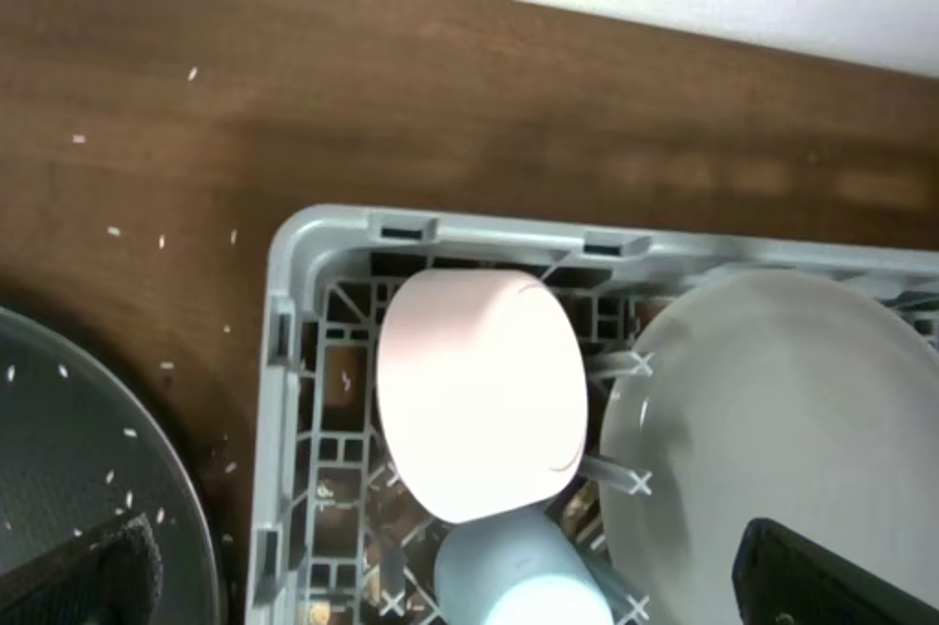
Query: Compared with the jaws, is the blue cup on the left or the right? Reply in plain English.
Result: The blue cup lies to the gripper's right.
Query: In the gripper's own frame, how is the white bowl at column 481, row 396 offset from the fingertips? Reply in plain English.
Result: The fingertips will meet the white bowl at column 481, row 396 after a gripper-frame move of 1.6cm right, 4.8cm down and 12.7cm forward.
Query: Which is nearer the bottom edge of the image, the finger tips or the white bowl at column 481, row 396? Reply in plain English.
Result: The finger tips are nearer the bottom of the image than the white bowl at column 481, row 396.
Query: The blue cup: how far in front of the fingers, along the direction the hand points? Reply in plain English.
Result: Looking down the gripper's axis, the fingertips are behind the blue cup by 9.8cm.
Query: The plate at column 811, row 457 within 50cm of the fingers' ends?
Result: yes
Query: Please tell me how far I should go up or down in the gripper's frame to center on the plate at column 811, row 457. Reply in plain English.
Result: In gripper coordinates, the vertical correction needed to align with the plate at column 811, row 457 is 7.0cm down.
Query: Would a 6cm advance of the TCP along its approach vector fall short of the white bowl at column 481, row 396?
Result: yes
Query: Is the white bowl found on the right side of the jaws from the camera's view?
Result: yes
